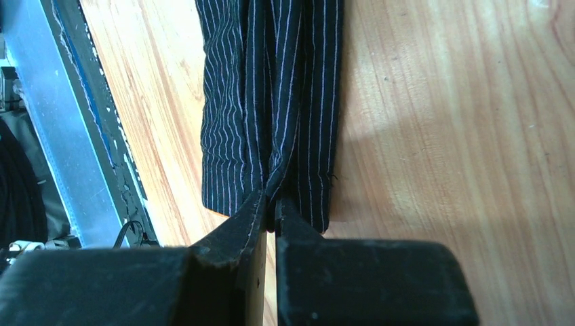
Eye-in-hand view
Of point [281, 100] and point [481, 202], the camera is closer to point [481, 202].
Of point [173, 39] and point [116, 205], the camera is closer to point [173, 39].
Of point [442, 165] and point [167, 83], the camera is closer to point [442, 165].
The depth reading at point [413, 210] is 12.6 cm.
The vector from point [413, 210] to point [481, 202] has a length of 2.6 cm.
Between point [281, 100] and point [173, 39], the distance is 12.8 cm.
